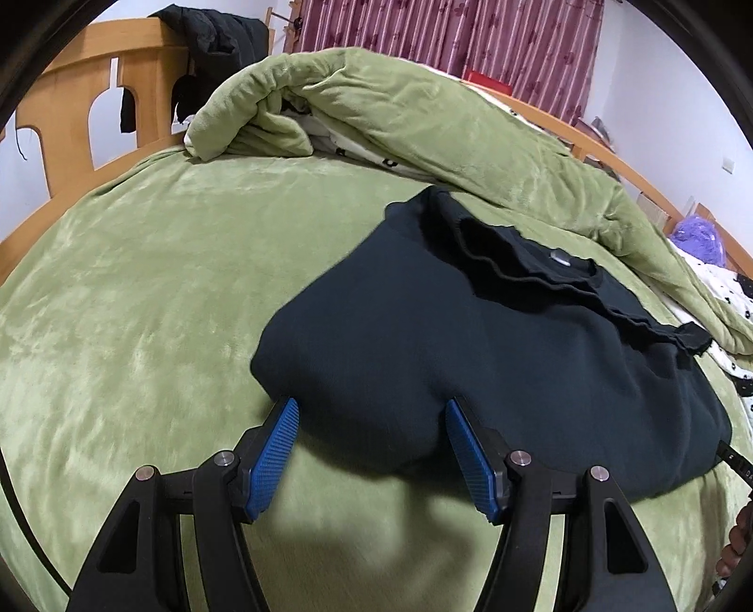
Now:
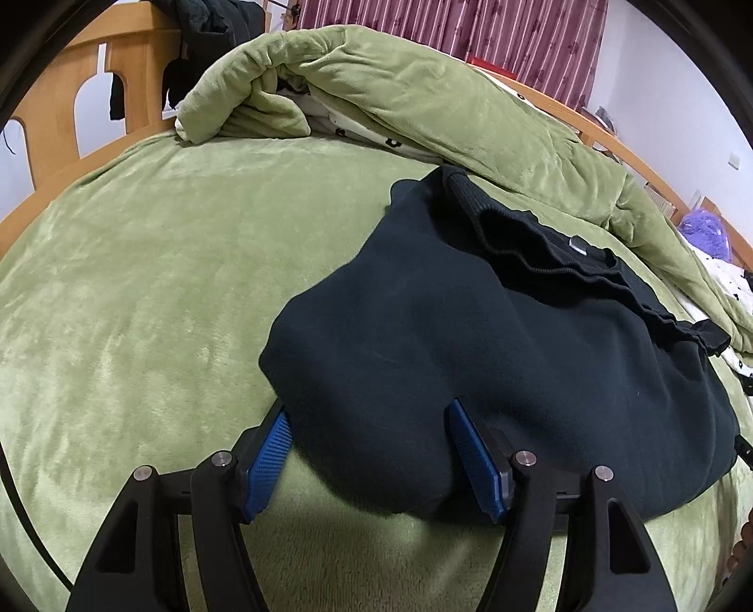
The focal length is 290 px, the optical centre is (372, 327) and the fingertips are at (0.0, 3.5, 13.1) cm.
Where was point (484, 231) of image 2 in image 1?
[466, 246]
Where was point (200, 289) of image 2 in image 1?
[220, 297]
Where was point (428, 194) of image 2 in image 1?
[420, 210]
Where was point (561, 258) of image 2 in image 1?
[530, 268]
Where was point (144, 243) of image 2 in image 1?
[165, 254]
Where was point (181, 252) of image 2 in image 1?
[201, 264]
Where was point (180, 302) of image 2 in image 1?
[204, 307]
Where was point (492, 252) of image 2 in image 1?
[472, 265]
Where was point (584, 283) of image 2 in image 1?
[550, 290]
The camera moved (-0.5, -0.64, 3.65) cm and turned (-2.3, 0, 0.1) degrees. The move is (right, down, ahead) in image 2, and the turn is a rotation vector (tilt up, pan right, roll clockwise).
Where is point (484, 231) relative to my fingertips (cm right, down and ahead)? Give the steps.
In image 1: (466, 246)
Lens distortion: too large to triangulate
Depth ≈ 17.0 cm
Right of the camera ≈ 7.3 cm
Down from the camera ≈ -6.2 cm
From the fingertips = (right, down, depth) − fingertips = (7.3, -6.2, 17.0) − (0.0, 3.5, 13.1) = (7.3, -9.7, 3.9) cm
Between the fingers? no
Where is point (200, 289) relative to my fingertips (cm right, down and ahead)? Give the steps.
In image 1: (220, 297)
Lens distortion: too large to triangulate
Depth ≈ 16.5 cm
Right of the camera ≈ -11.3 cm
Down from the camera ≈ -2.5 cm
From the fingertips = (right, down, depth) − fingertips = (-11.3, -2.5, 16.5) − (0.0, 3.5, 13.1) = (-11.3, -6.0, 3.4) cm
Between the fingers? no
